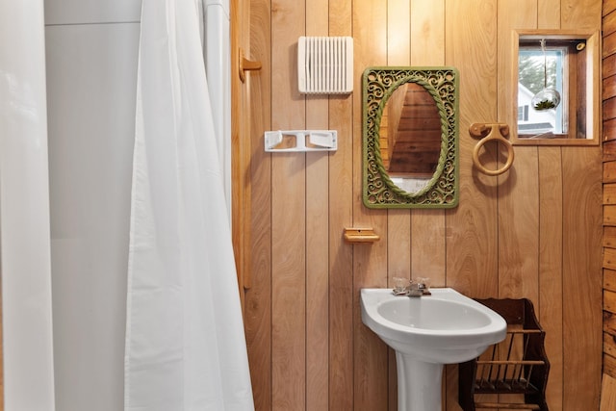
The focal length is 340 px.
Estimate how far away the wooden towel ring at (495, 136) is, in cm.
150.7
